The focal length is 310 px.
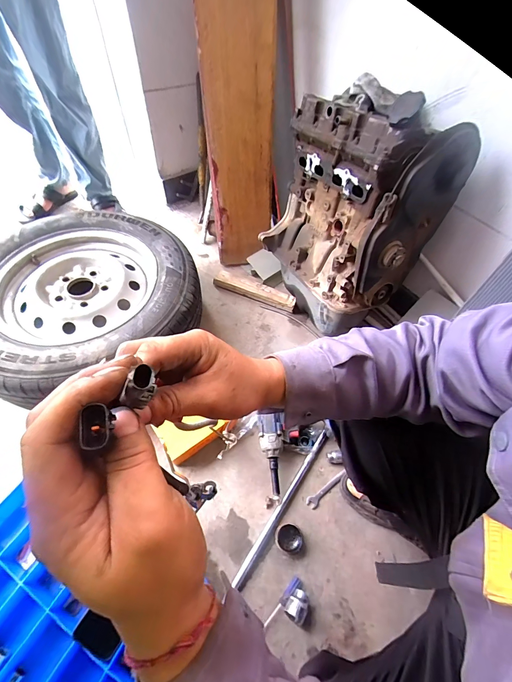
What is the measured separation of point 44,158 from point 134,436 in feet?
4.493

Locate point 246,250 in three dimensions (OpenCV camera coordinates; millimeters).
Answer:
(-33, -324, 1094)

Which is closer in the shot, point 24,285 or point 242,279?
point 24,285

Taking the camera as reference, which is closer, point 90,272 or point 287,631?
point 287,631

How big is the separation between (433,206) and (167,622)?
2.491 ft

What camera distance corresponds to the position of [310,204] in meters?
0.843

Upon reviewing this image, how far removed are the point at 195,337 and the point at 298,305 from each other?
790 millimetres

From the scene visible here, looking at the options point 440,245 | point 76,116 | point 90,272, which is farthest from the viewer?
point 76,116

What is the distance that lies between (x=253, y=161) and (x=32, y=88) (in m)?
0.755

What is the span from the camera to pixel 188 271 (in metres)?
0.840

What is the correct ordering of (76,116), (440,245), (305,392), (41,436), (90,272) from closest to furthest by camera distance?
(41,436) → (305,392) → (440,245) → (90,272) → (76,116)

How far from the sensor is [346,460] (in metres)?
0.446

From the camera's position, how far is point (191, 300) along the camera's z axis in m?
0.794

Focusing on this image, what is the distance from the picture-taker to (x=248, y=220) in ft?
3.375

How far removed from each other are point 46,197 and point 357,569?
63.12 inches

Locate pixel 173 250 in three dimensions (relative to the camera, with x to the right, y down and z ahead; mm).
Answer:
(-231, -251, 858)

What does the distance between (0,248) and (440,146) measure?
1053 mm

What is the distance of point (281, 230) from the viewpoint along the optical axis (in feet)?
3.052

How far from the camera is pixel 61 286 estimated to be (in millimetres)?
823

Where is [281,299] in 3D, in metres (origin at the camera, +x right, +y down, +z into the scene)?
(0.085, -0.138, 1.010)

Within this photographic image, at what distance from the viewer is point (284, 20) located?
2.805 ft

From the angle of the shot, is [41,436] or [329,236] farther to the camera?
[329,236]

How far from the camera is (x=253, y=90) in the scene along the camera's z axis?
811 mm
